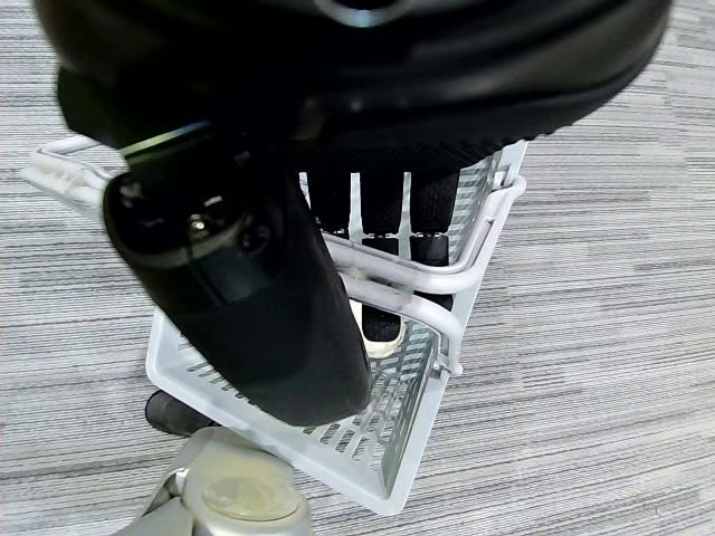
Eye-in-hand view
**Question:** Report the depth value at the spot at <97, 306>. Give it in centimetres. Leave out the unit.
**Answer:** 52.1

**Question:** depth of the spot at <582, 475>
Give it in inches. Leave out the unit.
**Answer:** 23.8

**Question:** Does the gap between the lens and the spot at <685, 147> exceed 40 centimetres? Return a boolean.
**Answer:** True

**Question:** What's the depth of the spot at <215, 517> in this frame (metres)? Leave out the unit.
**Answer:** 0.191

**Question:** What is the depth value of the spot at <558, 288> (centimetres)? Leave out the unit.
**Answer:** 65.2

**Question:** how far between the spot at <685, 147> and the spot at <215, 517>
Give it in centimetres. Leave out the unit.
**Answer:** 109.7

